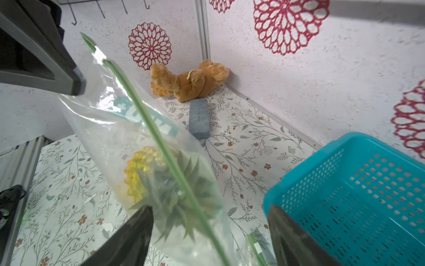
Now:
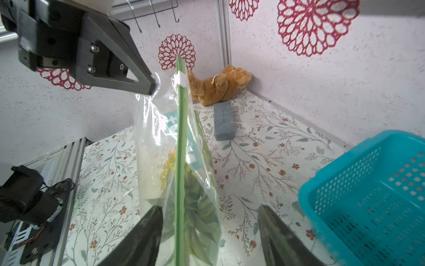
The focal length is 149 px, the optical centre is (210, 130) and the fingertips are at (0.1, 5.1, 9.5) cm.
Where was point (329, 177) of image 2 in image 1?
[299, 178]
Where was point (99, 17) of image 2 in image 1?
out of view
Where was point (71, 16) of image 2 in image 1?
out of view
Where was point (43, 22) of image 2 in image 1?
out of view
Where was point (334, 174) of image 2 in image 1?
[304, 174]
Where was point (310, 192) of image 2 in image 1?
[280, 193]
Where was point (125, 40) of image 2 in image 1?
[36, 23]
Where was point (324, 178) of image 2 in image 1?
[294, 178]
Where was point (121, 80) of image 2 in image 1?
[34, 75]
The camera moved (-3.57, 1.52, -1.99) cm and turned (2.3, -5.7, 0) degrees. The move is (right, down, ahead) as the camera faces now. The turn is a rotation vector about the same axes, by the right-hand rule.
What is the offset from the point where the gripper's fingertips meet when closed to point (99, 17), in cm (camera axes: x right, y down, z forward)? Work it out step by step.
Match in image 1: out of view, so can't triangulate
Estimated depth ≈ 13.7 cm
Right of the camera ≈ -10.3 cm
Down from the camera ≈ -9.7 cm
From the fingertips = (right, down, depth) - fingertips = (-10.3, -9.7, 13.7) - (0.1, 5.1, 9.5) = (-10.4, -14.8, 4.2) cm
Is that point where the fingertips would close? no
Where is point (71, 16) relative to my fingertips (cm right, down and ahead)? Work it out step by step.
Match in image 1: out of view, so can't triangulate
Estimated depth ≈ 12.6 cm
Right of the camera ≈ -11.8 cm
Down from the camera ≈ -9.0 cm
From the fingertips = (right, down, depth) - fingertips = (-11.8, -9.0, 12.6) - (0.1, 5.1, 9.5) = (-11.9, -14.1, 3.1) cm
Is that point where the fingertips would close? no
